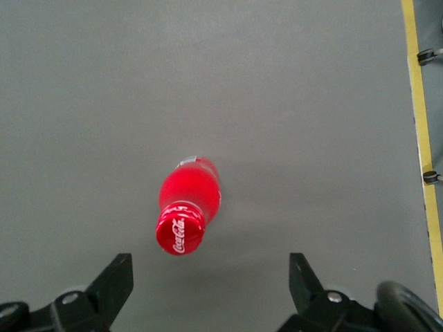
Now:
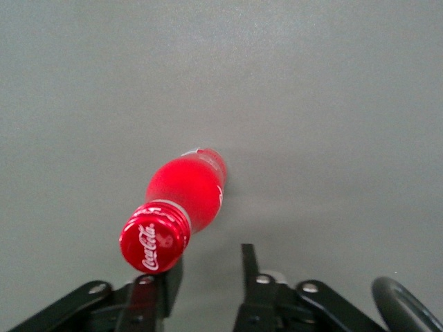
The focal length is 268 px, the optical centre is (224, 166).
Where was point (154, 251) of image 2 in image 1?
[183, 238]
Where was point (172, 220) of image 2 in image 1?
[196, 216]
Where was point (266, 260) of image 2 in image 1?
[247, 257]
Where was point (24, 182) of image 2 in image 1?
[26, 179]
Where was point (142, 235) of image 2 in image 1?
[175, 226]
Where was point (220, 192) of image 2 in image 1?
[220, 196]
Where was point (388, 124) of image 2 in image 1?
[355, 144]
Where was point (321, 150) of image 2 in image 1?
[299, 163]
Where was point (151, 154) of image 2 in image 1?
[150, 159]
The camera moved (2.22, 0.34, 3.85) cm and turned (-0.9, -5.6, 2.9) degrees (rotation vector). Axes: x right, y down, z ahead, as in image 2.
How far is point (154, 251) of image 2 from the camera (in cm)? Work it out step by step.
Same point in image 1: (183, 238)
Lens distortion: small
Without the rotation = (183, 238) rotated by (0.9, 5.6, -2.9) degrees = (213, 234)
Shift in x = 213 − 154 = 59 px
Pixels from centre = 213 − 224 = -11 px
Depth = (focal length × move right − pixels from centre × move ahead) ÷ shift = (268 × 2.22 − (-11) × 3.85) ÷ 59 = (594.96 − (-42.35)) ÷ 59 = 637.31 ÷ 59 = 10.8 cm
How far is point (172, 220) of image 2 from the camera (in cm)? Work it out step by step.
Same point in image 1: (196, 216)
Lens distortion: small
Without the rotation = (196, 216) rotated by (0.9, 5.6, -2.9) degrees = (225, 212)
Shift in x = 225 − 172 = 53 px
Pixels from centre = 225 − 224 = 1 px
Depth = (focal length × move right − pixels from centre × move ahead) ÷ shift = (268 × 2.22 − 1 × 3.85) ÷ 53 = (594.96 − 3.85) ÷ 53 = 591.11 ÷ 53 = 11.2 cm
